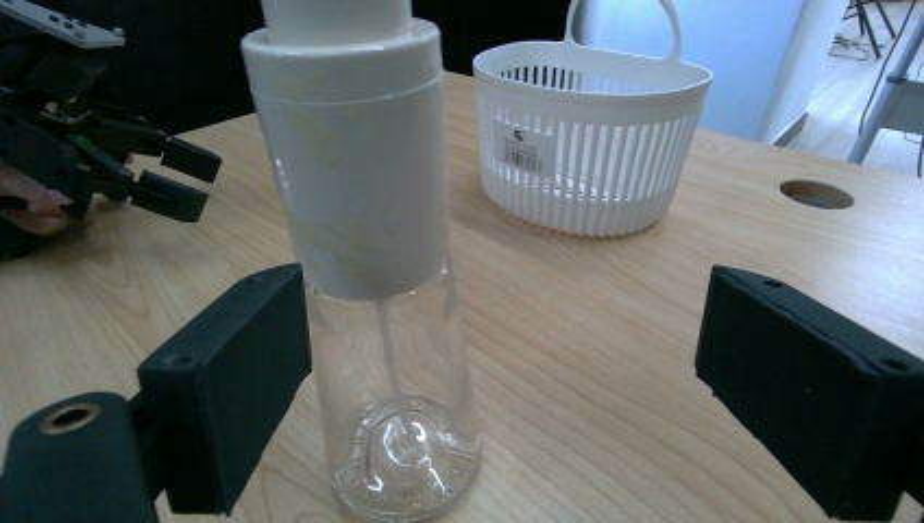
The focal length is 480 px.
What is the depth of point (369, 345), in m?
0.14
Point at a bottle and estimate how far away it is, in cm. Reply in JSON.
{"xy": [341, 57], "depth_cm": 9.1}
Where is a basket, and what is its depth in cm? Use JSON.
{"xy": [589, 112], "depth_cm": 27.4}
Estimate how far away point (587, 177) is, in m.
0.30
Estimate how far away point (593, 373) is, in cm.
23.3
